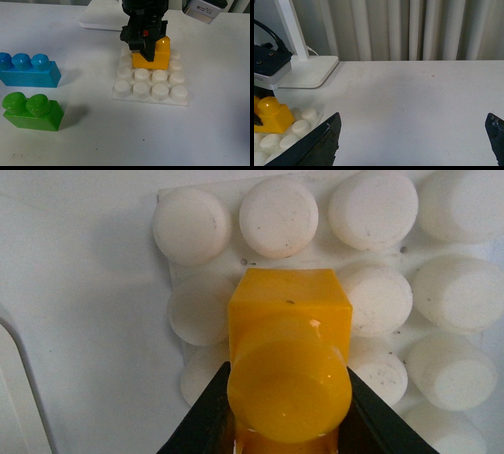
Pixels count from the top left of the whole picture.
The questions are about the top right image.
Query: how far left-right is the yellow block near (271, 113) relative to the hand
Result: Left: 19.3 centimetres.
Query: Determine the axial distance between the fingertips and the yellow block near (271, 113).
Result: 12.3 centimetres.
